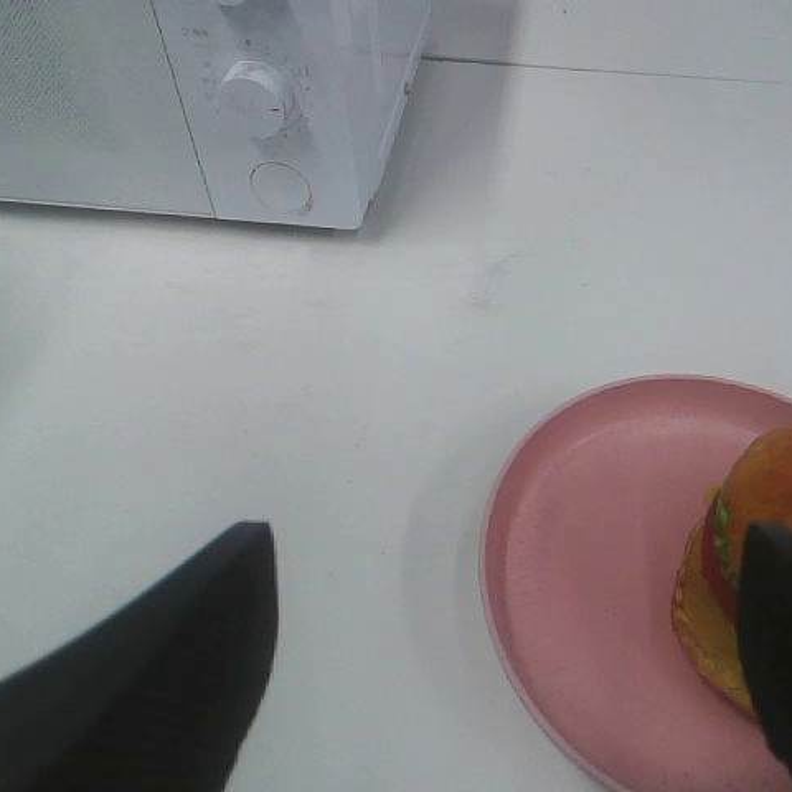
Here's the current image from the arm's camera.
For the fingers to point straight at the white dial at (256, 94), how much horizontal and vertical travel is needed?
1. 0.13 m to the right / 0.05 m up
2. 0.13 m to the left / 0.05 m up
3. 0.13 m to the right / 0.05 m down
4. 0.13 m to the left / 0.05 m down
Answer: 2. 0.13 m to the left / 0.05 m up
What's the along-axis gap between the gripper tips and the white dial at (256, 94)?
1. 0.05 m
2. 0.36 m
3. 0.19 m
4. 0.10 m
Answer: 2. 0.36 m
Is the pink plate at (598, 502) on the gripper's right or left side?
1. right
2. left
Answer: 1. right
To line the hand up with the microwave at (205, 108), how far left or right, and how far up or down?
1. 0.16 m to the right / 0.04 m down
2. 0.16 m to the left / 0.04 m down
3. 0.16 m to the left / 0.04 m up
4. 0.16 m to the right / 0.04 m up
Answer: 3. 0.16 m to the left / 0.04 m up
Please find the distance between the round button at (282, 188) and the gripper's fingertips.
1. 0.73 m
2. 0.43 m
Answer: 2. 0.43 m
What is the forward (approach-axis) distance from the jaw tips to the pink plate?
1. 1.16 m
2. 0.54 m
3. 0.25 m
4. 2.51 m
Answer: 3. 0.25 m
